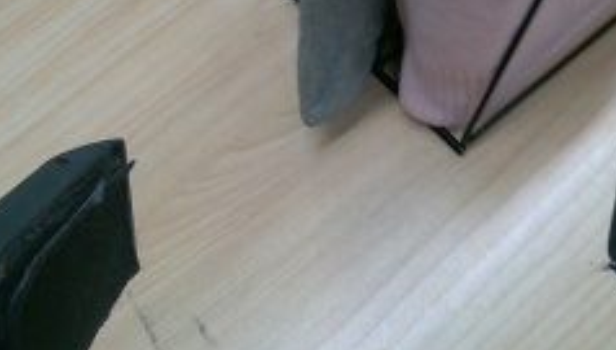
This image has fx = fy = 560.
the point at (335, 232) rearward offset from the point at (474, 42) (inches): 1.9
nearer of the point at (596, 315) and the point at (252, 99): point at (596, 315)
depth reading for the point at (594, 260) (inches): 9.2
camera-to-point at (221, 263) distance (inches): 10.5
